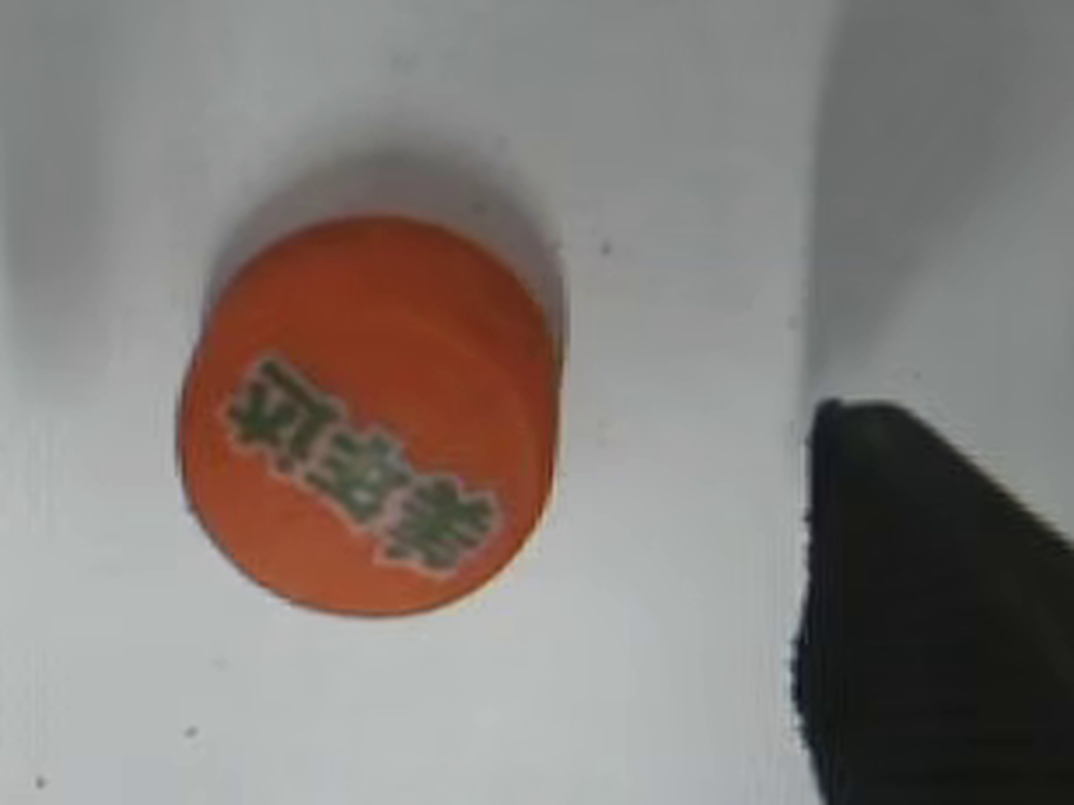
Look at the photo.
gripper opening for the cap at pixel (372, 414) ... 28 millimeters
estimated depth of the cap at pixel (372, 414) ... 124 millimeters
